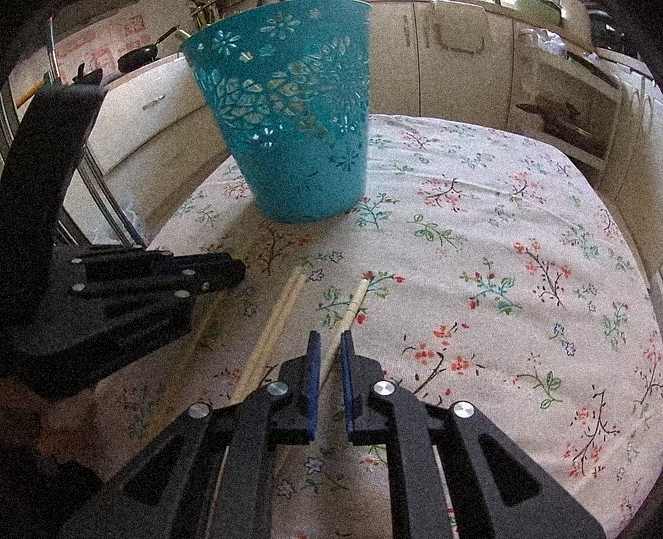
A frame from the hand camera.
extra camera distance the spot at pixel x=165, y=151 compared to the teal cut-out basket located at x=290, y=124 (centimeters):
81.8
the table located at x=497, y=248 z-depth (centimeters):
15.1
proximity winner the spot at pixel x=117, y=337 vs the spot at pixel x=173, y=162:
spot at pixel x=117, y=337
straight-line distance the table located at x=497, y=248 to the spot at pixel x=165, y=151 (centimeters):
136.8
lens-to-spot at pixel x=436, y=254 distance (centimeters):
15.8
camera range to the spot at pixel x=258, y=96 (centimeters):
10.8
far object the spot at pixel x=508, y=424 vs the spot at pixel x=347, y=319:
spot at pixel x=347, y=319
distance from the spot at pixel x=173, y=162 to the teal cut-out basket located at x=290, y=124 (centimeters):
129.7
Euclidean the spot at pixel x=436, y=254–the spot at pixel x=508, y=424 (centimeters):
11.4
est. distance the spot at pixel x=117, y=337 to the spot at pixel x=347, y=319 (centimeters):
11.1
